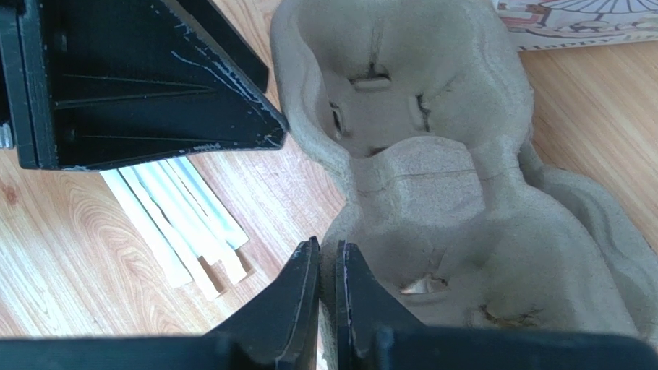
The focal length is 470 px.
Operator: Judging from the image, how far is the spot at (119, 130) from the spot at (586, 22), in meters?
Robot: 0.201 m
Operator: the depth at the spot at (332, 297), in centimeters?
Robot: 12.5 cm
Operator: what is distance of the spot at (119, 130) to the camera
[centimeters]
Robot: 15.4 cm
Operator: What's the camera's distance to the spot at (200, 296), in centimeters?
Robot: 33.6 cm
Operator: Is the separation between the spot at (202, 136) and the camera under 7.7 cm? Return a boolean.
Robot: False
